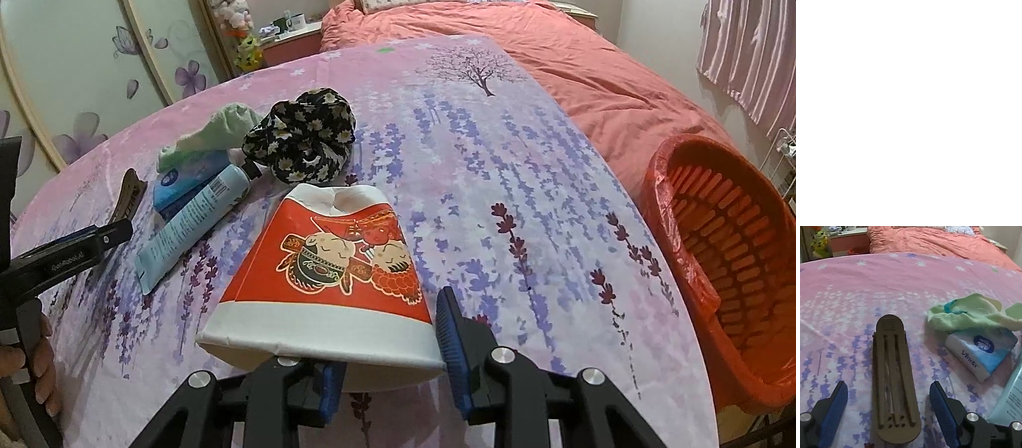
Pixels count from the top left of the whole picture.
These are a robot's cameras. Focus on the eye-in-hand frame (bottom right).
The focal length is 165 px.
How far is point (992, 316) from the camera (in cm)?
12.7
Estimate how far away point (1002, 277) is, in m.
0.273
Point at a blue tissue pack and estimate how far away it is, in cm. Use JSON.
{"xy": [981, 351], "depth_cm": 12.4}
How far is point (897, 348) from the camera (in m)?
0.133
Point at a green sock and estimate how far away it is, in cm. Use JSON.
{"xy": [972, 314], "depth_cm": 13.6}
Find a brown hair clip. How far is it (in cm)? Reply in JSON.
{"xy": [894, 380], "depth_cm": 11.4}
